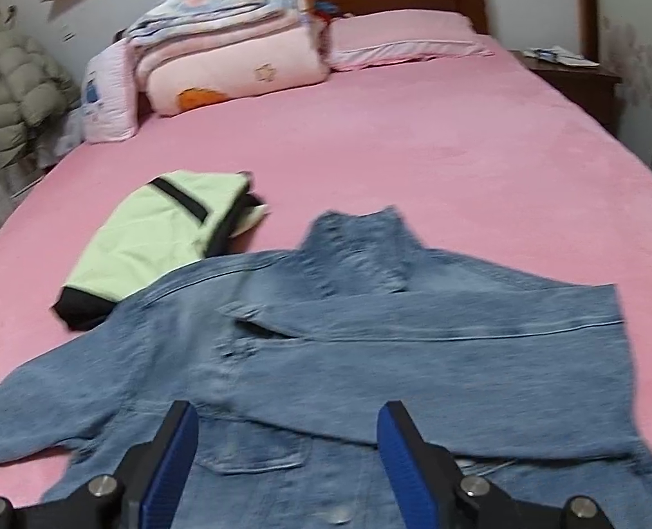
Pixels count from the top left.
Question: What's the range from the camera to pixel column 492, row 332? Answer in a sentence.
Answer: Measured from the camera, pixel column 492, row 332 is 14.7 inches away.

Question: What's the range from the camera to pixel column 190, row 231? Answer in a sentence.
Answer: Measured from the camera, pixel column 190, row 231 is 21.1 inches away.

Question: What's the range from the camera to pixel column 493, row 128? Answer in a sentence.
Answer: Measured from the camera, pixel column 493, row 128 is 30.2 inches away.

Question: What's the range from the camera to pixel column 71, row 99? Answer in a sentence.
Answer: Measured from the camera, pixel column 71, row 99 is 67.4 inches away.

Question: What's the range from the camera to pixel column 164, row 96? Answer in a sentence.
Answer: Measured from the camera, pixel column 164, row 96 is 49.6 inches away.

Question: What's the range from the camera to pixel column 469, row 407? Answer in a sentence.
Answer: Measured from the camera, pixel column 469, row 407 is 12.4 inches away.

Question: Please tell me the depth of pixel column 423, row 413 as seen from the camera. Answer in a sentence.
Answer: The depth at pixel column 423, row 413 is 12.4 inches.

